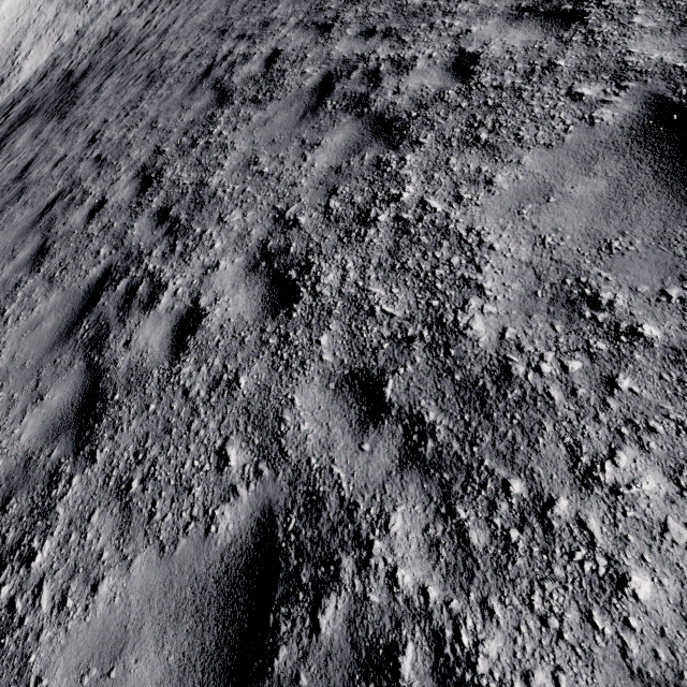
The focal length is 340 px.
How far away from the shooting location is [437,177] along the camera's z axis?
3.06m

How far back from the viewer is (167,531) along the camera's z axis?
2.29m

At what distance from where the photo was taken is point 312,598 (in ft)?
5.89

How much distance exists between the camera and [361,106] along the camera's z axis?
13.7ft

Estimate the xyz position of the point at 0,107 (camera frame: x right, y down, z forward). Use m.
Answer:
(-15.87, -10.90, 15.89)

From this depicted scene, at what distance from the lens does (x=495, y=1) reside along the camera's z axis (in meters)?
4.26

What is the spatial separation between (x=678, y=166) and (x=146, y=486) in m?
4.30

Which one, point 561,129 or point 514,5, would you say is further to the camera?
point 514,5

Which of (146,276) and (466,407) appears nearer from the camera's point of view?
(466,407)

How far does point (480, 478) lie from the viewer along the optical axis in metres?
1.80

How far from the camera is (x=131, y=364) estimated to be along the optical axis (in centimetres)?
331

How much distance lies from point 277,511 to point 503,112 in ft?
12.6

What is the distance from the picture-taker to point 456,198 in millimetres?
2852

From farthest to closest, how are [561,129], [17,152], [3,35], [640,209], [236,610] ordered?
[3,35], [17,152], [561,129], [640,209], [236,610]

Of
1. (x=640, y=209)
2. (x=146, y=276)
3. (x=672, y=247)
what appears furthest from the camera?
(x=146, y=276)

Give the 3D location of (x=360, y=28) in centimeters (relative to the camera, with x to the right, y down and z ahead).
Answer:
(26, -495, 540)

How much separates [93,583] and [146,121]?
8209 mm

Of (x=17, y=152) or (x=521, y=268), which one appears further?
(x=17, y=152)

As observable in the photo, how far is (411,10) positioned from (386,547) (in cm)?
682

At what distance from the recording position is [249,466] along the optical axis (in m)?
2.31

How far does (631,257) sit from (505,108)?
2.00 m

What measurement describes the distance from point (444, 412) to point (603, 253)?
4.69 ft

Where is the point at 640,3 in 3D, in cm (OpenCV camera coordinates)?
(280, -321, 324)
